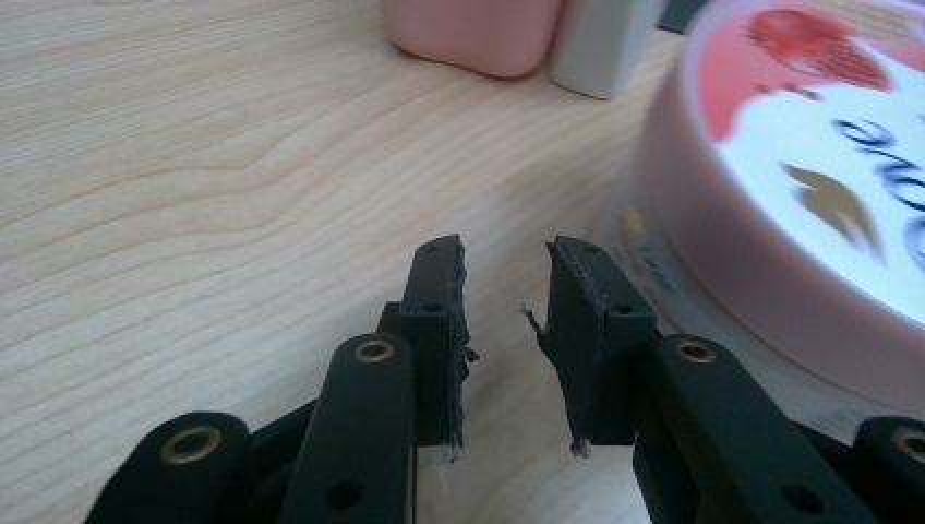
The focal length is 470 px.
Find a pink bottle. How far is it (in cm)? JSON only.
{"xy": [483, 36], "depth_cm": 17.0}
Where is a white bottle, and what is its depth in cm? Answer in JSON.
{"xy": [605, 27], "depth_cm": 15.8}
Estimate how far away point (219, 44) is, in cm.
18.3
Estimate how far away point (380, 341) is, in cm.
7.3
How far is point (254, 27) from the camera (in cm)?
19.0
